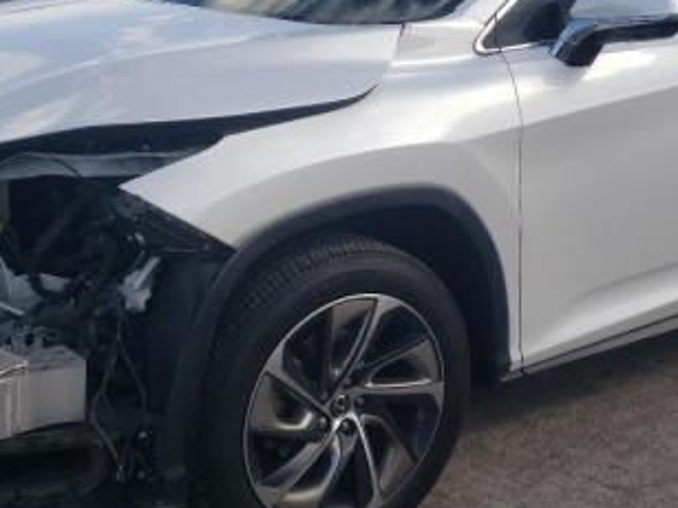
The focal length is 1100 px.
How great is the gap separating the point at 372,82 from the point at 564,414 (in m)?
1.56

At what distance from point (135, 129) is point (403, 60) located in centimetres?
74

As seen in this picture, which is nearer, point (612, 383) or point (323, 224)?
point (323, 224)

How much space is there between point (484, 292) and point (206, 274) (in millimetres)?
861

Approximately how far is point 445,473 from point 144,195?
1435mm

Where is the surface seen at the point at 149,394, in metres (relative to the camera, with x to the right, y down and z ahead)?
(-0.45, 0.33, 2.64)

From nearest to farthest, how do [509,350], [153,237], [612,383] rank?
[153,237] < [509,350] < [612,383]

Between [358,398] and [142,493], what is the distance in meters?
0.59

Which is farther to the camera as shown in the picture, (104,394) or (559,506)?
(559,506)

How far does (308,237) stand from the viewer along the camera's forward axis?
2.73m

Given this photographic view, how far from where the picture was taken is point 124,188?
2.50 metres

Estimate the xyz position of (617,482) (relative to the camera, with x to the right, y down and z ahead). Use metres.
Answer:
(0.85, 0.70, 3.34)

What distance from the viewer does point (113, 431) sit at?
2.58 metres

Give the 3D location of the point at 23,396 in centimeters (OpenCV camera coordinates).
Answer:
(-70, 31, 250)

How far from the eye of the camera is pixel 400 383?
2918 mm

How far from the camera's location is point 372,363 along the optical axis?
2867 millimetres

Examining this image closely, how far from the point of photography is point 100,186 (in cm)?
267

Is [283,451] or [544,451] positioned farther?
[544,451]

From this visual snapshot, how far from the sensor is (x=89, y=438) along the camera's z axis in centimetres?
257

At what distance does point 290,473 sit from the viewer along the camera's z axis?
2.79m

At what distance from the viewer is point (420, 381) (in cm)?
294

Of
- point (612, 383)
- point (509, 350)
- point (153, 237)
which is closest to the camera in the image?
point (153, 237)

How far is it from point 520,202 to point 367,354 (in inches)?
23.5
